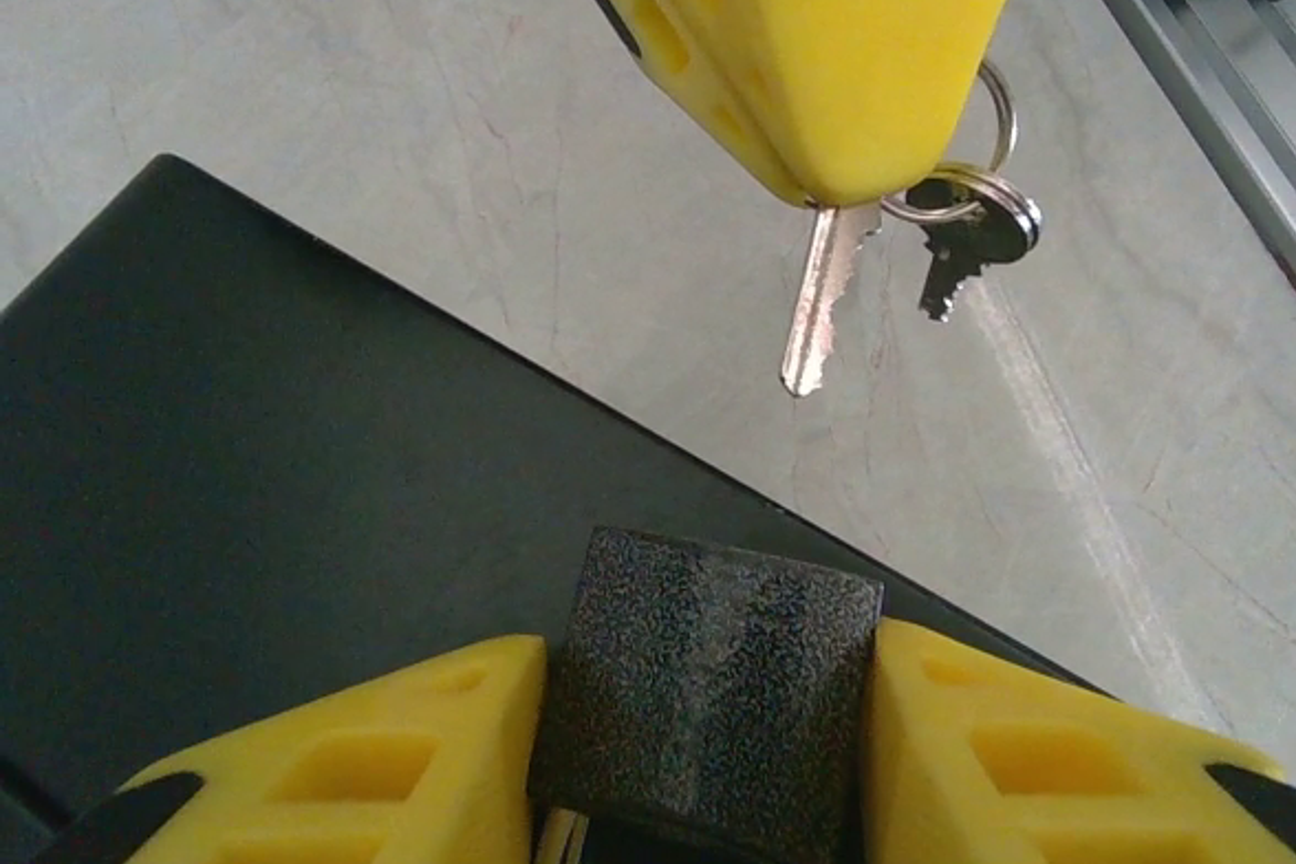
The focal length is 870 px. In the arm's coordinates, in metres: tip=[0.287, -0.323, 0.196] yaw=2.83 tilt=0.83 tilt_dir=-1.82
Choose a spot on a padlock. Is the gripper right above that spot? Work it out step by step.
Padlock: pixel (710, 668)
Spot straight below the gripper: (700, 680)
Offset right in the picture ≈ 0.002 m
Offset up in the picture ≈ 0.001 m
Picture right, in the arm's axes = (cos(yaw), sin(yaw)) = (cos(2.83), sin(2.83)) = (-0.952, 0.307)
Picture up, in the arm's axes = (-sin(yaw), cos(yaw)) = (-0.307, -0.952)
Move = offset right * picture right + offset up * picture up = 0.002 * (-0.952, 0.307) + 0.001 * (-0.307, -0.952) = (-0.002, 0.000) m
New position = tip + move = (0.287, -0.323) + (-0.002, 0.000) = (0.285, -0.323) m
Length of the move = sqrt((-0.002)^2 + 0.000^2) = 0.002 m
Lined up (within 0.02 m)? 0.002 < 0.02, so yes
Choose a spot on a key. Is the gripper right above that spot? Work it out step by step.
Key: pixel (821, 294)
Spot straight below the gripper: (700, 680)
Offset right in the picture ≈ 0.014 m
Offset up in the picture ≈ 0.036 m
Picture right, in the arm's axes = (cos(yaw), sin(yaw)) = (cos(2.83), sin(2.83)) = (-0.952, 0.307)
Picture up, in the arm's axes = (-sin(yaw), cos(yaw)) = (-0.307, -0.952)
Move = offset right * picture right + offset up * picture up = 0.014 * (-0.952, 0.307) + 0.036 * (-0.307, -0.952) = (-0.024, -0.030) m
New position = tip + move = (0.287, -0.323) + (-0.024, -0.030) = (0.263, -0.353) m
Length of the move = sqrt((-0.024)^2 + (-0.030)^2) = 0.038 m
Lined up (within 0.02 m)? 0.038 >= 0.02, so no
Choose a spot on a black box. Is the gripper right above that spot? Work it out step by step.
Black box: pixel (267, 461)
Spot straight below the gripper: (700, 680)
Offset right in the picture ≈ -0.055 m
Offset up in the picture ≈ 0.026 m
Picture right, in the arm's axes = (cos(yaw), sin(yaw)) = (cos(2.83), sin(2.83)) = (-0.952, 0.307)
Picture up, in the arm's axes = (-sin(yaw), cos(yaw)) = (-0.307, -0.952)
Move = offset right * picture right + offset up * picture up = -0.055 * (-0.952, 0.307) + 0.026 * (-0.307, -0.952) = (0.044, -0.042) m
New position = tip + move = (0.287, -0.323) + (0.044, -0.042) = (0.331, -0.365) m
Length of the move = sqrt(0.044^2 + (-0.042)^2) = 0.061 m
Lined up (within 0.02 m)? 0.061 >= 0.02, so no
